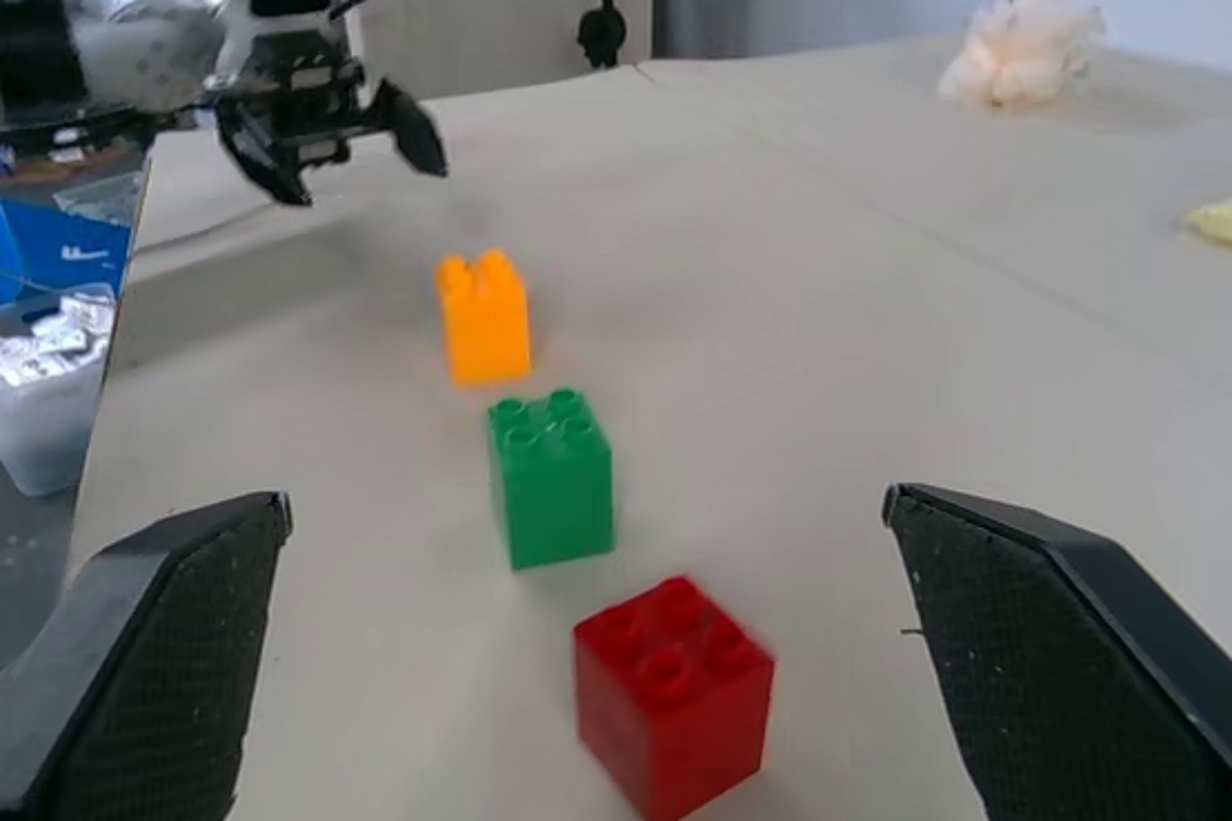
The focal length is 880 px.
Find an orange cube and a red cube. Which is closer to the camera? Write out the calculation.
Orange cube: at (483, 297), depth ~ 32.2 cm
Red cube: at (670, 675), depth ~ 17.3 cm
Comparison: 17.3 < 32.2
Answer: red cube
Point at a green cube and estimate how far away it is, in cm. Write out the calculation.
Position in the image: (552, 468)
Edges: (538, 398), (567, 560)
Apparent span = sqrt((567 - 538)**2 + (560 - 398)**2) = 165 px
Actual span ~ 4.7 cm
Depth = focal length * actual span / apparent span = 880 * 4.7 / 165 = 25.1 cm
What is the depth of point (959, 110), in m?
0.618
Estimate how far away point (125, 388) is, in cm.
35.9
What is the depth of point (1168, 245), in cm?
40.8
